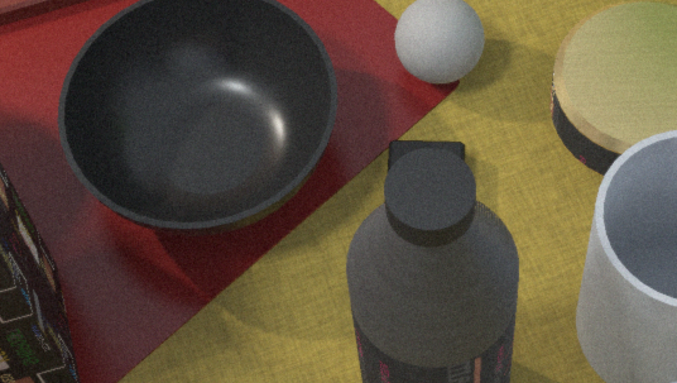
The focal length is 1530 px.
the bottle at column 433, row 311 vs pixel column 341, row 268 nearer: the bottle at column 433, row 311
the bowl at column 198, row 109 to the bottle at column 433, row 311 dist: 253 mm
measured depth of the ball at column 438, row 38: 713 mm
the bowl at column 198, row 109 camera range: 746 mm
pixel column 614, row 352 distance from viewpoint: 642 mm
